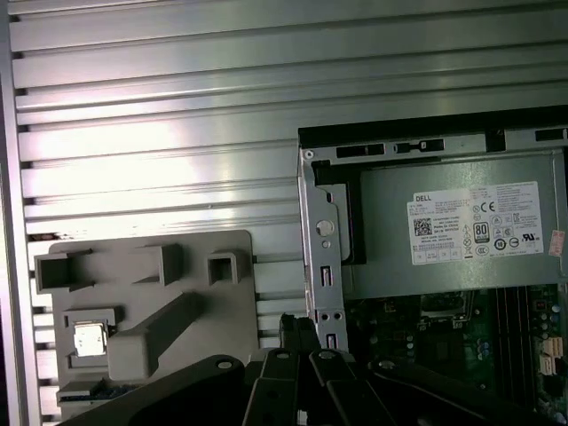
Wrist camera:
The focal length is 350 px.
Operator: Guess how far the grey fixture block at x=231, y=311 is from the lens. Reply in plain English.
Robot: Relative to the camera, the grey fixture block at x=231, y=311 sits at a depth of 36.7 cm.
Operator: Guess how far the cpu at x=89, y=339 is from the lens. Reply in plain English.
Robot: Relative to the camera, the cpu at x=89, y=339 sits at a depth of 35.9 cm.
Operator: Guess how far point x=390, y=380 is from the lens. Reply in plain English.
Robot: Relative to the camera, point x=390, y=380 sits at a depth of 9.8 cm.
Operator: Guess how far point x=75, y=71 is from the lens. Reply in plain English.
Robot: Relative to the camera, point x=75, y=71 sits at a depth of 37.5 cm.
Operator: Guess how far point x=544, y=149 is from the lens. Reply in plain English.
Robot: Relative to the camera, point x=544, y=149 sits at a depth of 20.2 cm.
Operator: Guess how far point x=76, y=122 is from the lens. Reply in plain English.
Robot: Relative to the camera, point x=76, y=122 sits at a depth of 37.7 cm.
